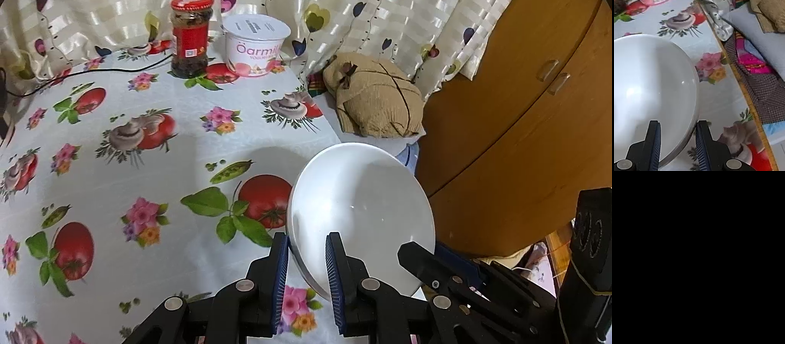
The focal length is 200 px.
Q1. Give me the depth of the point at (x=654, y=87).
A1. roughly 170 millimeters

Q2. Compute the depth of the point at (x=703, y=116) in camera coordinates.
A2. roughly 240 millimeters

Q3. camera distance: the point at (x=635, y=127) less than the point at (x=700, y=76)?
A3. yes

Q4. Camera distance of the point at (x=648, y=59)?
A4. roughly 163 millimeters

